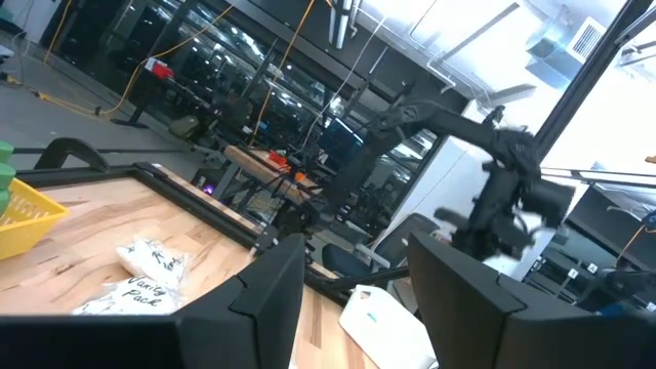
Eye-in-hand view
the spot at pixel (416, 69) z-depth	447 cm
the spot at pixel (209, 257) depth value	60 cm
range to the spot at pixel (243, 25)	416 cm
